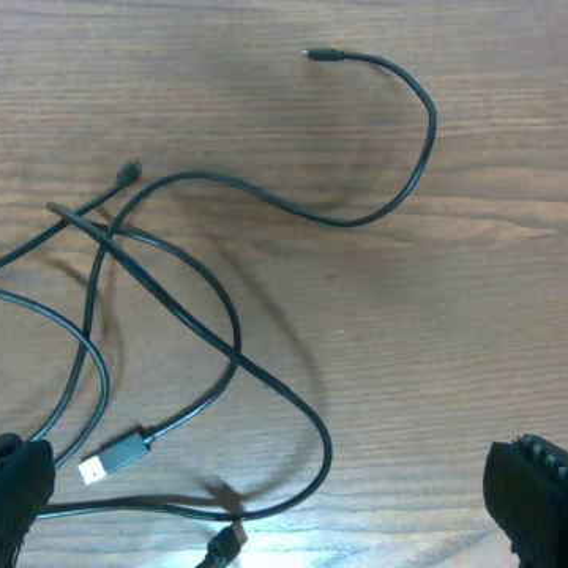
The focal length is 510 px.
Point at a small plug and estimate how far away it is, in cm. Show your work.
Position in the image: (130, 448)
Opposite edges: (81, 473), (145, 439)
Size in the image = sqrt((145 - 81)^2 + (473 - 439)^2) = 72 px
True size ≈ 4.1 cm
Distance from the camera = focal length * true size / size in the image = 510 * 4.1 / 72 = 29.0 cm
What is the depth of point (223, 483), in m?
0.301
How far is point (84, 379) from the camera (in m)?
0.311
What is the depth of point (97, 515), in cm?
29.3
